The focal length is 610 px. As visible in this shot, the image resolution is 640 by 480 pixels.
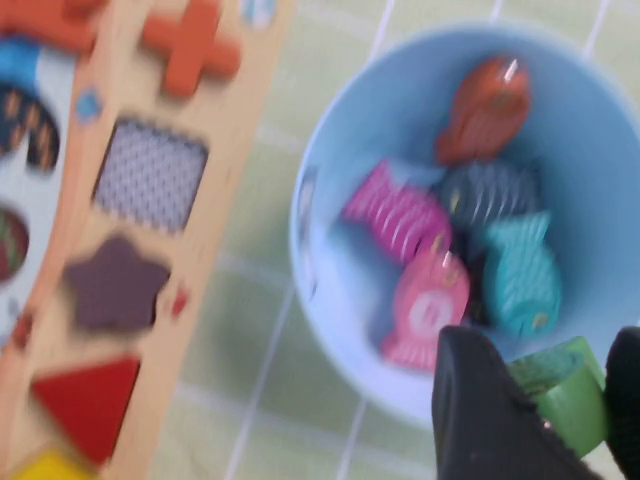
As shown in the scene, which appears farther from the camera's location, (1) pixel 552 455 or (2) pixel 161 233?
(2) pixel 161 233

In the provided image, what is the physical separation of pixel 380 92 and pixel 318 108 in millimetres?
40

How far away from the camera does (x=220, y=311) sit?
232 millimetres

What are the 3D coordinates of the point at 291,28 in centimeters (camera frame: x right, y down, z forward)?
(-1.2, -8.7, 24.3)

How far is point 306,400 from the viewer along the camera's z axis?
0.233 meters

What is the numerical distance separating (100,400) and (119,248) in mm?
55

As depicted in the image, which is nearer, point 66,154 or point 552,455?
point 552,455

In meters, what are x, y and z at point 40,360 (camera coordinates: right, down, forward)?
(-0.101, 0.041, 0.221)

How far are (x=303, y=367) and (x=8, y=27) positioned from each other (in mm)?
168

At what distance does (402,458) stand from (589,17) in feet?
0.643

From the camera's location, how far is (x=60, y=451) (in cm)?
21.8

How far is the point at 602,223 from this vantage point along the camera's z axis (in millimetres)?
223

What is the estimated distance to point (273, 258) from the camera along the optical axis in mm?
236

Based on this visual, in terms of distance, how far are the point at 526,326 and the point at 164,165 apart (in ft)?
0.488

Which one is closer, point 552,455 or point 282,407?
point 552,455

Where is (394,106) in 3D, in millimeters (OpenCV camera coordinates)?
(26, -50, 219)

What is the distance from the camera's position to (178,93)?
0.764 feet

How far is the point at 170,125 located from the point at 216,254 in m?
0.053

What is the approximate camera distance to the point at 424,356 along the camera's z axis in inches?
8.83

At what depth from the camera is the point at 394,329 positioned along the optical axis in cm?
23.4

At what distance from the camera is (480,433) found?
75 millimetres
